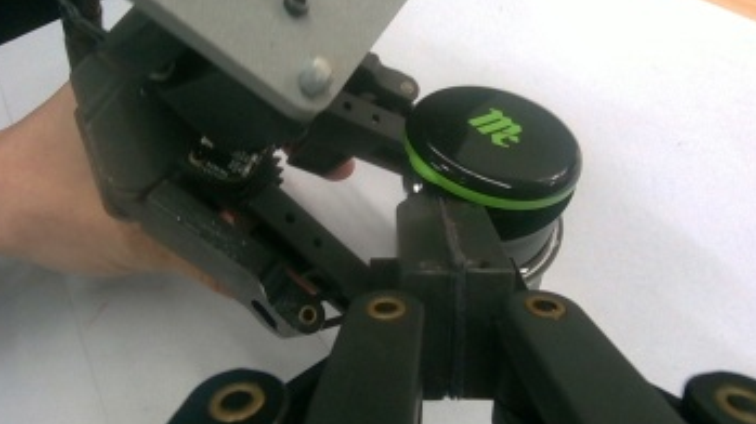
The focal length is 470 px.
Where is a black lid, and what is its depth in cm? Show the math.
Location: (490, 146)
Endpoints: (408, 120), (576, 176)
Span in pixels = sqrt((576 - 408)**2 + (176 - 120)**2) = 177 px
Real span ~ 4.2 cm
Distance from the camera = focal length * real span / span in pixels = 470 * 4.2 / 177 = 11.2 cm
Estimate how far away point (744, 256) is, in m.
0.195
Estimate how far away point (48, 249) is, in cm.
15.3
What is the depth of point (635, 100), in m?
0.249
